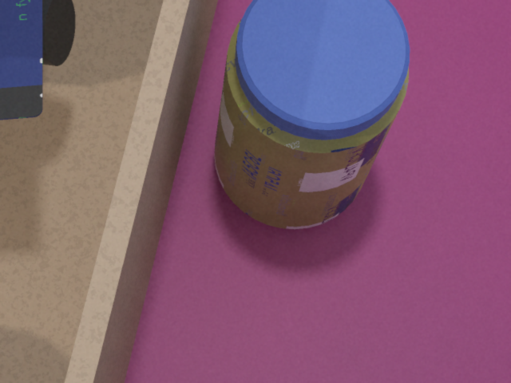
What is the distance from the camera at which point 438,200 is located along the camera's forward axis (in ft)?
2.108

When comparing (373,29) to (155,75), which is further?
(373,29)

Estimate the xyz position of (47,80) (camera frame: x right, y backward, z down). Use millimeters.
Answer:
(-97, -643, -52)

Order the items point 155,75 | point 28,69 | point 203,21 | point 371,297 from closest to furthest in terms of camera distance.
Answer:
point 155,75
point 28,69
point 203,21
point 371,297

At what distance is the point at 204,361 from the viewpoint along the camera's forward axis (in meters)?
0.612

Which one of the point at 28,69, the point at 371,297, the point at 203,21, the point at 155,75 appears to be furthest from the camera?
the point at 371,297

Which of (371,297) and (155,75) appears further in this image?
(371,297)

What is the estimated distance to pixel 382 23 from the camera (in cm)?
52.2

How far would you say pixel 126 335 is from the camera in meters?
0.548

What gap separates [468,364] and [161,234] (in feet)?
0.495

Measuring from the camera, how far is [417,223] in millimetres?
639

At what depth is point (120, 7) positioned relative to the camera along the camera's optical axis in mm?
657

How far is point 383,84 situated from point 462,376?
0.167 metres

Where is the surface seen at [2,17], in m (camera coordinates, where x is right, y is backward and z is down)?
(-0.097, -0.529, -0.067)

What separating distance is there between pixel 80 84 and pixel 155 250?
90 mm

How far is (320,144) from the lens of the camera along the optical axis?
52.4cm

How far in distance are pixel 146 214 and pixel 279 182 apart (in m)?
0.080

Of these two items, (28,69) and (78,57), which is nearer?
(28,69)

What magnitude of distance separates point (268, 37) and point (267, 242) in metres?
0.139

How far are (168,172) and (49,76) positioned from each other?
10.0cm

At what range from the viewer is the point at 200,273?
24.55 inches

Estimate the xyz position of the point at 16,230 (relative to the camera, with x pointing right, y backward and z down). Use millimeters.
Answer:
(-108, -620, 18)

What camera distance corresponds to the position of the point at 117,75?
64.6 cm
